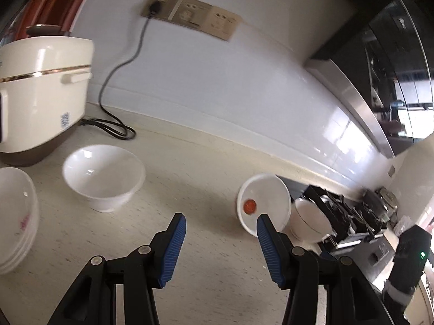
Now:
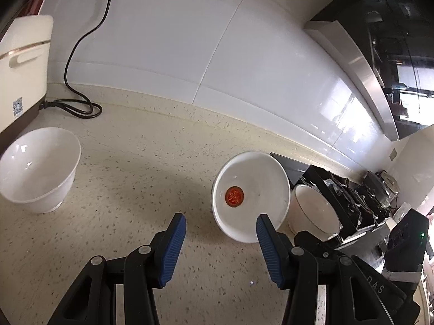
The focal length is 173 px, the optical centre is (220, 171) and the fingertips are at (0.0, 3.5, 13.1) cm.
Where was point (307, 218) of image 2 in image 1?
[306, 224]
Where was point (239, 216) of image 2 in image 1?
[253, 222]
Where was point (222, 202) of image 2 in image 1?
[241, 211]
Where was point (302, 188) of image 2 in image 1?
[301, 202]
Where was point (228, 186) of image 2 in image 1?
[245, 199]
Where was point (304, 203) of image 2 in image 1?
[302, 213]
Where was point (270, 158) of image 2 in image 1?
[276, 179]
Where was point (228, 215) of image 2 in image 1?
[245, 221]
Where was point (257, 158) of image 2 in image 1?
[266, 178]
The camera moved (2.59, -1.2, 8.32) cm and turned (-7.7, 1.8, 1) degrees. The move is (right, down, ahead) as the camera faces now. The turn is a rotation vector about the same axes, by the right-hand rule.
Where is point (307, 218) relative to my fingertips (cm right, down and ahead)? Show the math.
Match in image 1: (306, 224)
Lens distortion: too large to triangulate
Estimated depth ≈ 20.9 cm
Right of the camera ≈ 11.9 cm
Down from the camera ≈ 6.5 cm
Offset = (right, down, depth) − fingertips = (11.9, 6.5, 20.9) − (0.0, 3.5, 13.1) = (11.9, 3.0, 7.8) cm
Between the fingers? no
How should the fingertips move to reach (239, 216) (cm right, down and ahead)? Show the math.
Match in image 1: (253, 222)
Lens distortion: small
Without the rotation = (253, 222) rotated by (7.7, -1.8, -1) degrees = (247, 197)
Shift in y = 197 − 216 = -19 px
Pixels from centre = 197 − 171 = 26 px
Depth = (focal length × move down − pixels from centre × move ahead) / shift = (173 × (-1.2) − 26 × 8.32) / (-19) = (-207.6 − 216.32) / (-19) = -423.92 / (-19) = 22.3 cm
Right of the camera ≈ 2.5 cm
Down from the camera ≈ 6.0 cm
Offset = (right, down, depth) − fingertips = (2.5, 6.0, 22.3) − (0.0, 3.5, 13.1) = (2.5, 2.5, 9.2) cm
Between the fingers? no
